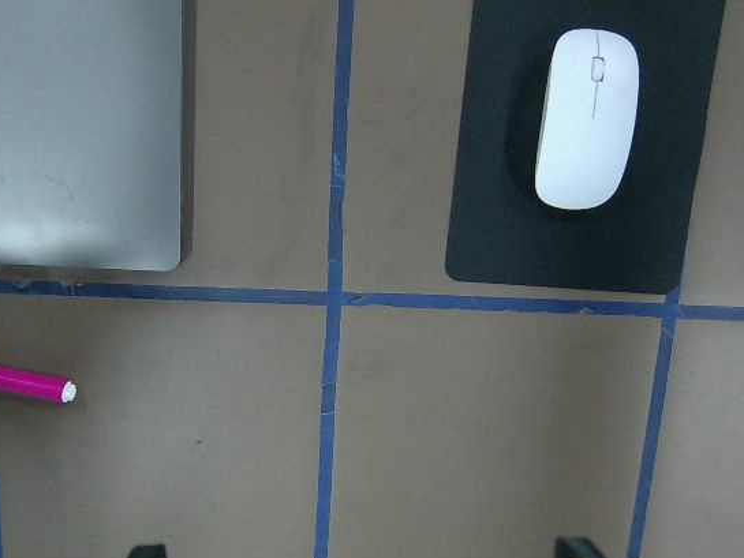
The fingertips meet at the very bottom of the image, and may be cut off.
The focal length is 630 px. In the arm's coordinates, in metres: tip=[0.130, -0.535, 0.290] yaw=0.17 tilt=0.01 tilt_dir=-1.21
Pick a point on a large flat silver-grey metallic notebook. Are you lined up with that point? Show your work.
Large flat silver-grey metallic notebook: at (47, 152)
Going straight down, the gripper lands at: (327, 359)
Error right in the image ≈ -0.182 m
Error up in the image ≈ 0.146 m
Image right, in the arm's axes = (cos(yaw), sin(yaw)) = (cos(0.17), sin(0.17)) = (0.986, 0.169)
Image up, in the arm's axes = (-sin(yaw), cos(yaw)) = (-0.169, 0.986)
Move = error right · image right + error up · image up = -0.182 · (0.986, 0.169) + 0.146 · (-0.169, 0.986) = (-0.204, 0.113) m
Goal = tip + move = (0.130, -0.535) + (-0.204, 0.113) = (-0.074, -0.422) m
Distance to move = √((-0.204)² + 0.113²) = 0.233 m
Lined up (within 0.02 m)? 0.233 ≥ 0.02, so no
